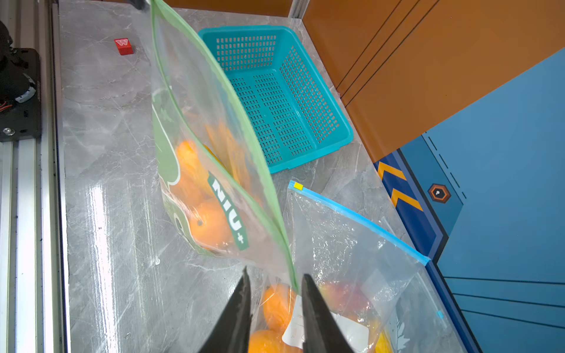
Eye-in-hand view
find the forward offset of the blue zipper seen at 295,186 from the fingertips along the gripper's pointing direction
That'd be 0.211 m.
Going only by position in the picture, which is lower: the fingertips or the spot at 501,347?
The spot at 501,347 is lower in the picture.
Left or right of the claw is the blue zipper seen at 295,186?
The blue zipper seen at 295,186? right.
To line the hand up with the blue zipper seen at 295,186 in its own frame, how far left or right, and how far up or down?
Move the gripper 0.028 m right and 0.072 m down.
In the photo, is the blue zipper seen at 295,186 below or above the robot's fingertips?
The blue zipper seen at 295,186 appears above the robot's fingertips in the photo.
